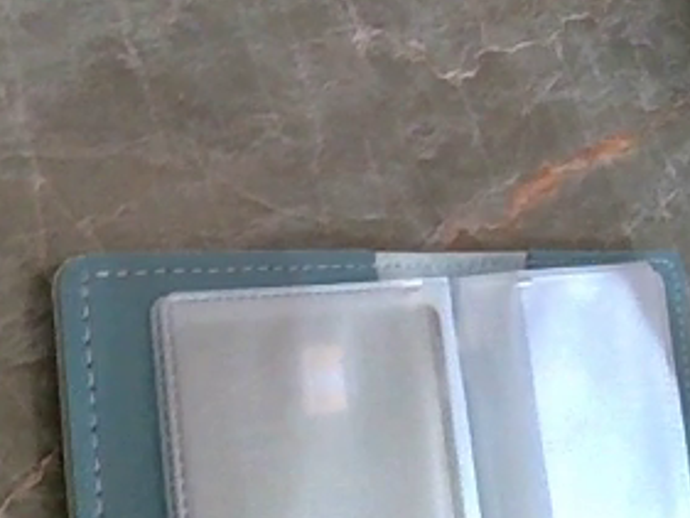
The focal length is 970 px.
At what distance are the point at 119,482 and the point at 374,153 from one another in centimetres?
8.1

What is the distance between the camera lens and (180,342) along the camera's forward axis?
0.137m

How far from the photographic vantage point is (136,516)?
130 millimetres

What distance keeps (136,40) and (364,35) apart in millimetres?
51

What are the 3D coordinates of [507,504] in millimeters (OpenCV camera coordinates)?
(29, 44, 175)

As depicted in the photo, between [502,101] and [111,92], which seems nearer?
[111,92]

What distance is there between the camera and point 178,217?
0.151 metres

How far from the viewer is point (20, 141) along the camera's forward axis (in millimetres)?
135

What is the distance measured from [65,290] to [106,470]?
0.025m

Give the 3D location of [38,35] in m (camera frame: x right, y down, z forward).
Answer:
(-0.045, -0.033, 0.139)

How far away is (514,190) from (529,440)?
55mm

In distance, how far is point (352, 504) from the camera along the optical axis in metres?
0.152

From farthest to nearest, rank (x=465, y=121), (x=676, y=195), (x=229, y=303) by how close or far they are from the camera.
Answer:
1. (x=676, y=195)
2. (x=465, y=121)
3. (x=229, y=303)

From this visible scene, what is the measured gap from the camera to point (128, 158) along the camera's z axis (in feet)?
0.480

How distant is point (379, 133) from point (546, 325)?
0.050 m

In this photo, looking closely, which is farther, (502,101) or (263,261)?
(502,101)

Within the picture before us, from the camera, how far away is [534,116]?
0.216m

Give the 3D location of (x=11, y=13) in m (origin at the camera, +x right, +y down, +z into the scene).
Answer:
(-0.048, -0.035, 0.137)

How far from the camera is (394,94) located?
0.187 metres

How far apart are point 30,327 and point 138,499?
0.092 feet

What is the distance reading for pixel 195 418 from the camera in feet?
0.448

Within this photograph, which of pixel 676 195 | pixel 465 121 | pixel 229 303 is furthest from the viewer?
pixel 676 195
